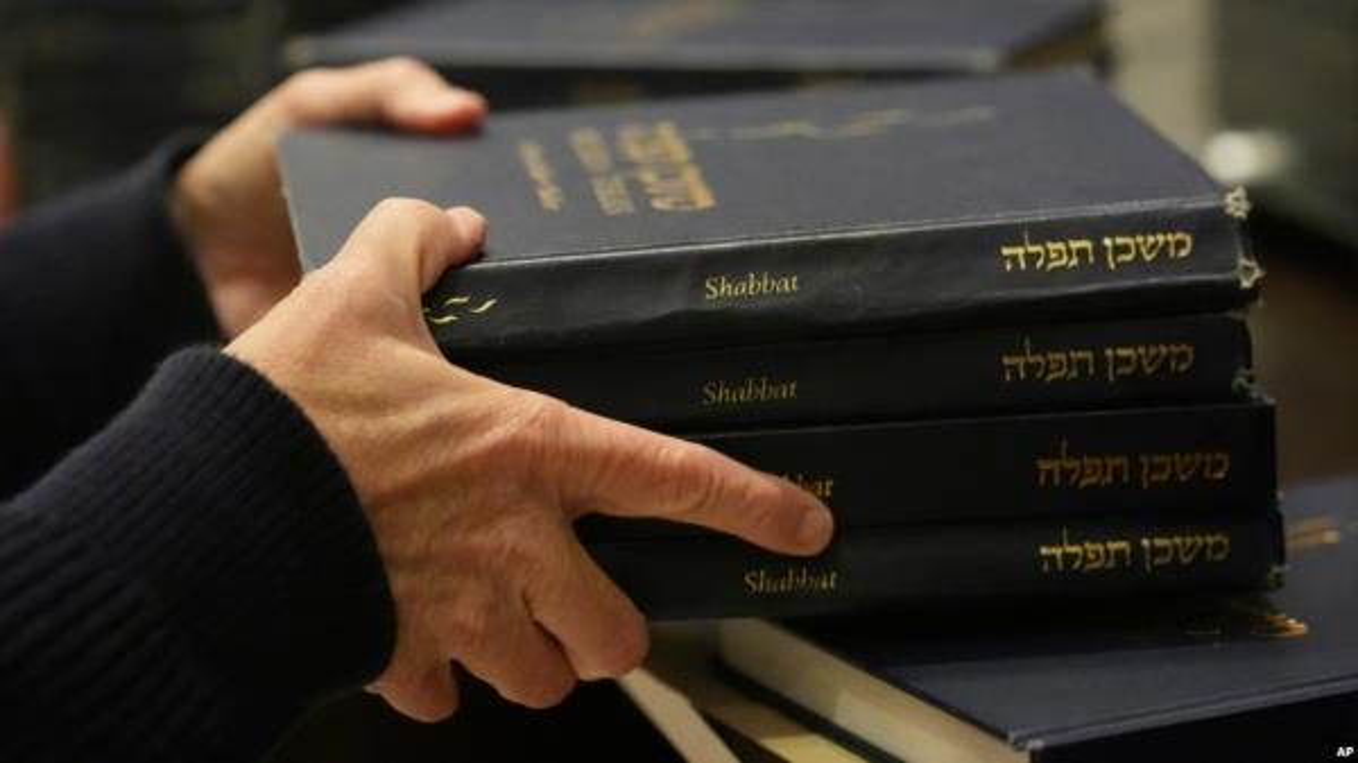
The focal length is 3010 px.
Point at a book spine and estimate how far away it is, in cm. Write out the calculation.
Location: (854, 281)
Endpoints: (426, 309), (1248, 254)
Span in the image = sqrt((1248 - 426)^2 + (309 - 254)^2) = 824 px
Real span ≈ 19.5 cm
Depth = focal length * real span / span in the image = 3010 * 19.5 / 824 = 71.2 cm
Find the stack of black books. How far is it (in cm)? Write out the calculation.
Location: (865, 331)
Endpoints: (288, 182), (1273, 433)
Span in the image = sqrt((1273 - 288)^2 + (433 - 182)^2) = 1016 px
Real span ≈ 24.6 cm
Depth = focal length * real span / span in the image = 3010 * 24.6 / 1016 = 72.9 cm
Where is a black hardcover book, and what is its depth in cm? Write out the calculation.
Location: (797, 216)
Endpoints: (295, 216), (1239, 209)
Span in the image = sqrt((1239 - 295)^2 + (216 - 209)^2) = 944 px
Real span ≈ 23.0 cm
Depth = focal length * real span / span in the image = 3010 * 23.0 / 944 = 73.3 cm
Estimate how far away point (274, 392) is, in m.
0.69
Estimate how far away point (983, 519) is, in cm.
73.3
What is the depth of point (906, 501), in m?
0.73
